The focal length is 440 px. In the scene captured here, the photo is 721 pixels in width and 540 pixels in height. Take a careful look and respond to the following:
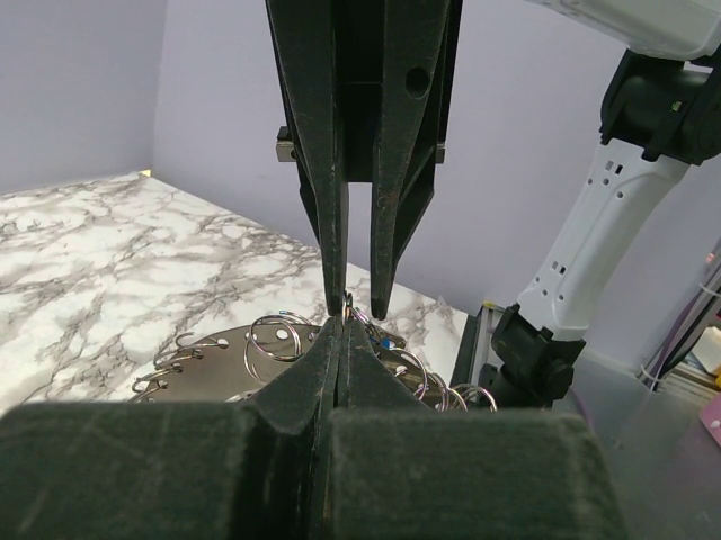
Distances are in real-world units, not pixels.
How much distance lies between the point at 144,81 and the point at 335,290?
867 millimetres

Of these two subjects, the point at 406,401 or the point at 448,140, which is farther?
the point at 448,140

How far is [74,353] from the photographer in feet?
1.419

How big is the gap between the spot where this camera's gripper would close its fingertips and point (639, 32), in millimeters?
318

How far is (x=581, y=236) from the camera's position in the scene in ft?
1.371

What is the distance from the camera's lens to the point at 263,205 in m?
0.881

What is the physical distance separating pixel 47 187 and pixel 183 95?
29.9 cm

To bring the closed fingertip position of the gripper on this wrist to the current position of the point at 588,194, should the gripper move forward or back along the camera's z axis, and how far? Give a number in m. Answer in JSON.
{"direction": "forward", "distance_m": 0.265}

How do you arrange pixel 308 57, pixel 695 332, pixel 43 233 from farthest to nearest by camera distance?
pixel 695 332 → pixel 43 233 → pixel 308 57

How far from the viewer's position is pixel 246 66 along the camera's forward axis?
0.794m

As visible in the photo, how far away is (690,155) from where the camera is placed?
1.164 feet

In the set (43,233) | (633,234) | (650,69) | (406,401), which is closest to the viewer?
(406,401)

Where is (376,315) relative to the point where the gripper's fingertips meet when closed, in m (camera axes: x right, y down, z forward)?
(0.011, -0.004, 0.009)

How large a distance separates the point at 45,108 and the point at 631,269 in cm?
95.6

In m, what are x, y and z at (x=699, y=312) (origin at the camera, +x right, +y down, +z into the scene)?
(0.517, 0.057, 0.672)

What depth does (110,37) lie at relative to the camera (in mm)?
724

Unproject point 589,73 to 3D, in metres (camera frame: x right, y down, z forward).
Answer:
(0.331, -0.295, 0.638)

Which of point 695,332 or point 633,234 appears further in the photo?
point 695,332

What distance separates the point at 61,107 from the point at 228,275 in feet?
1.281

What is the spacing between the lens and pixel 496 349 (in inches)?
19.75

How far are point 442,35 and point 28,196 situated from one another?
2.506ft

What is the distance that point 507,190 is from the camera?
2.404 feet

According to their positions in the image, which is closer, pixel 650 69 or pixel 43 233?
pixel 650 69

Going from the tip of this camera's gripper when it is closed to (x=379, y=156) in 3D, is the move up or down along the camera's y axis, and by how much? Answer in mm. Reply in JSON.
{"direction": "up", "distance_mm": 59}

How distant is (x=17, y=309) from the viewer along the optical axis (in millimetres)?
461

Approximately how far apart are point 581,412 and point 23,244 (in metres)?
0.777

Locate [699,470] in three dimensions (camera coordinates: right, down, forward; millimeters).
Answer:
(437, 255, 569)
